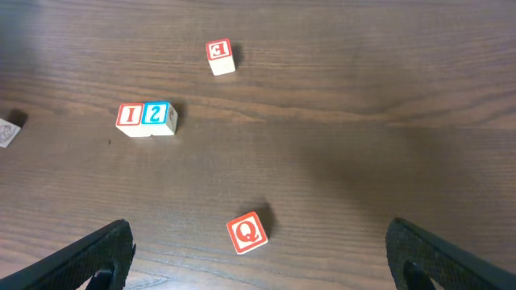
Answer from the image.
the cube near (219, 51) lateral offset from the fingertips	4.6 centimetres to the left
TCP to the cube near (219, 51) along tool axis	27.1 centimetres
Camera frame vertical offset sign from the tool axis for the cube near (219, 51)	Up
